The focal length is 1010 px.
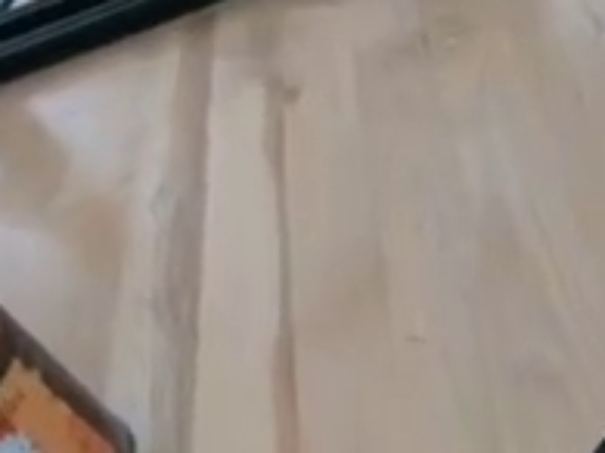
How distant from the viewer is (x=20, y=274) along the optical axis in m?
0.610

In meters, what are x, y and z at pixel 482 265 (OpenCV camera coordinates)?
(0.082, 0.018, 0.454)

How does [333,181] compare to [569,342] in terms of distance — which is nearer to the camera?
[569,342]

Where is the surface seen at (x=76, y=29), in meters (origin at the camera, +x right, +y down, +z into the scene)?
(-0.151, -0.139, 0.781)

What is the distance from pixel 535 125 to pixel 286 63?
20.4 cm

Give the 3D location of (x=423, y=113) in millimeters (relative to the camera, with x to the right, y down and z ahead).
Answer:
(67, -62, 558)

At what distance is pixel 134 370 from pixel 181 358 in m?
0.024

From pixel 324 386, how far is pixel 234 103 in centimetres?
25.6

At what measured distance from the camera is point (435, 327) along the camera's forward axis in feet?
1.444

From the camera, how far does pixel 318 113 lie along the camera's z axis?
0.605m

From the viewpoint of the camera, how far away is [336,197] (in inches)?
21.19

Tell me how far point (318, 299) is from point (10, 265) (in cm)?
21.3

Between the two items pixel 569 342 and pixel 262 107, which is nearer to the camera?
pixel 569 342

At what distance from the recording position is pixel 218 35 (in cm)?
72.4

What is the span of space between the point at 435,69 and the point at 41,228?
9.60 inches

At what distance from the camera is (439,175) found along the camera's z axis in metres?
0.514

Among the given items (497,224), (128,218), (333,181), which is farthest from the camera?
(128,218)

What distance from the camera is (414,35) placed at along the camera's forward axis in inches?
24.49

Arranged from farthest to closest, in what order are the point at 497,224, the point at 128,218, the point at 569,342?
the point at 128,218
the point at 497,224
the point at 569,342

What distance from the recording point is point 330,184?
54.9cm

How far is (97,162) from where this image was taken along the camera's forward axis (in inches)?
26.24

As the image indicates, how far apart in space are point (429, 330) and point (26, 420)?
15.9 centimetres
